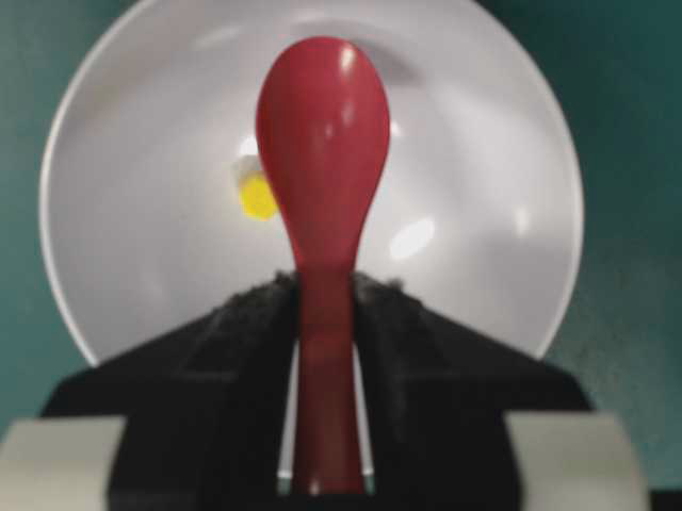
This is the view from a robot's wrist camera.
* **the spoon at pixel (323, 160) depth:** 6.8 inches
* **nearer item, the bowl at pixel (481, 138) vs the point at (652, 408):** The bowl at pixel (481, 138)
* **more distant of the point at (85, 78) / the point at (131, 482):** The point at (85, 78)
